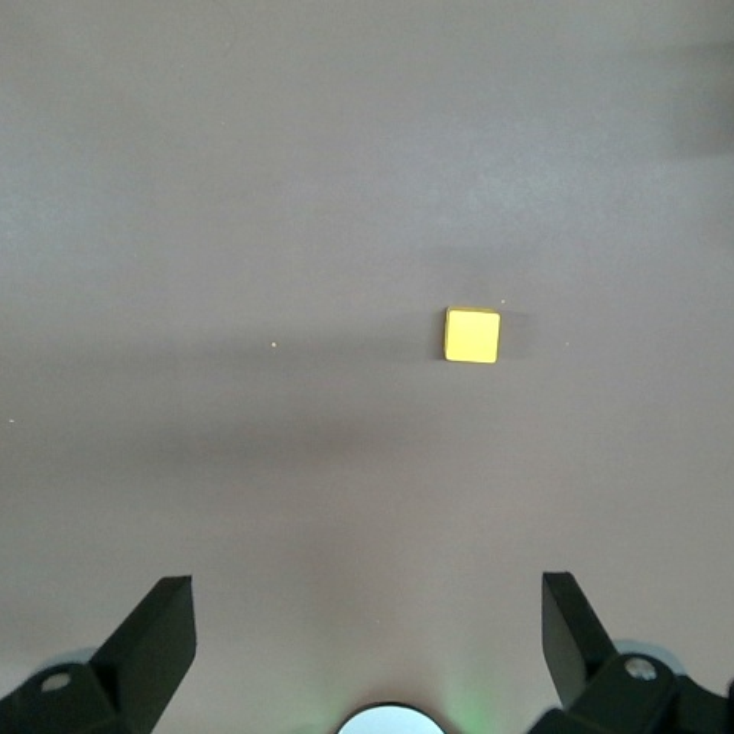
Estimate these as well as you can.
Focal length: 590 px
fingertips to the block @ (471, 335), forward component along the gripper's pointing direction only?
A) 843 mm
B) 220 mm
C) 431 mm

C

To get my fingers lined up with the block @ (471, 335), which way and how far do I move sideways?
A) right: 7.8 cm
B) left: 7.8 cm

A

